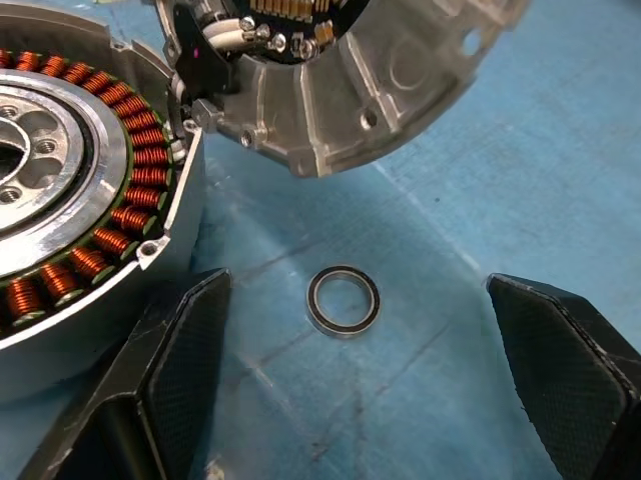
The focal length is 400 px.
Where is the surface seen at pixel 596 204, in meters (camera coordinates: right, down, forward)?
(0.102, -0.014, 0.142)

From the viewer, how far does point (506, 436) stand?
93mm

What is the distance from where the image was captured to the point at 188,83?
0.089 m

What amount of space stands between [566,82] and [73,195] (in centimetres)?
20.6

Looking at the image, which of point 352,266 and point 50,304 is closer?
point 50,304

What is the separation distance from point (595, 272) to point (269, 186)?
107mm

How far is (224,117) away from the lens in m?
0.086

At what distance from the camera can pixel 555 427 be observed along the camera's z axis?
0.073 meters

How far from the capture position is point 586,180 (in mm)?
148

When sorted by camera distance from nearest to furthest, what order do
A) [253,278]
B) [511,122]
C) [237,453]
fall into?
[237,453] < [253,278] < [511,122]

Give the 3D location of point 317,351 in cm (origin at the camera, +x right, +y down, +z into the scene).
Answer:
(0.1, 2.7, 9.8)

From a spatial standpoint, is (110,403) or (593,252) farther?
(593,252)

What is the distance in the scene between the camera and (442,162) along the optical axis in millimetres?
142

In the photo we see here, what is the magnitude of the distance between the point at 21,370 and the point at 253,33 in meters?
0.075

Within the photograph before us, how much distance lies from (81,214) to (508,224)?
12.2 centimetres

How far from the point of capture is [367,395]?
94mm

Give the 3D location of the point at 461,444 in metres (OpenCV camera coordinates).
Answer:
(0.034, 0.047, 0.091)

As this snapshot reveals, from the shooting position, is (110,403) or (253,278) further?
(253,278)

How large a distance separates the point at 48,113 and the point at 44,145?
11 millimetres

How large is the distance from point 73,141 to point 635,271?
0.166 m

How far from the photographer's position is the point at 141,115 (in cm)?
9.8

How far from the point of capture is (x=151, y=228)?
83mm

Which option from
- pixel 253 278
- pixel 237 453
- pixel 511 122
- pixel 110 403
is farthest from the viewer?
pixel 511 122
